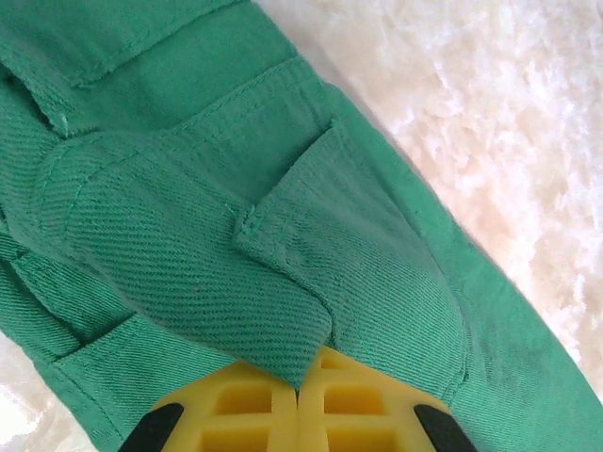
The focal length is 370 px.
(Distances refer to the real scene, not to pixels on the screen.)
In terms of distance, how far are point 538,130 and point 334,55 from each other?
0.643 feet

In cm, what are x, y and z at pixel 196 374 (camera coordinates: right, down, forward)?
(-5.1, 7.4, 18.9)

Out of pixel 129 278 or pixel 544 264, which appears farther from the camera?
pixel 544 264

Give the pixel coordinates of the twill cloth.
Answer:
(283,235)

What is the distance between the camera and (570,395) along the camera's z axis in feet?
1.031

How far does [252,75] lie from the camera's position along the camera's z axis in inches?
8.13

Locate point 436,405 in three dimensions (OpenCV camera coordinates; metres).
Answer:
(0.024, 0.031, 0.064)

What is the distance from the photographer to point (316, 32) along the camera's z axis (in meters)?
0.230

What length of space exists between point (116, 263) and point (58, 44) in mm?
137

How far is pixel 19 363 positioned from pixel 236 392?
0.158 m

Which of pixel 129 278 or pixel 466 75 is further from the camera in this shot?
pixel 466 75

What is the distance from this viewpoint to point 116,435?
178 millimetres

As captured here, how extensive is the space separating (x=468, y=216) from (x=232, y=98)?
193 mm

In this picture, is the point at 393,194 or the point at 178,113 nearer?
the point at 178,113

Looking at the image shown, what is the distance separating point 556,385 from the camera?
307 mm

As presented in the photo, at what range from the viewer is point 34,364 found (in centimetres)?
16.4

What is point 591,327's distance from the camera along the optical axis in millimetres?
336

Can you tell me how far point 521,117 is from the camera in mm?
300
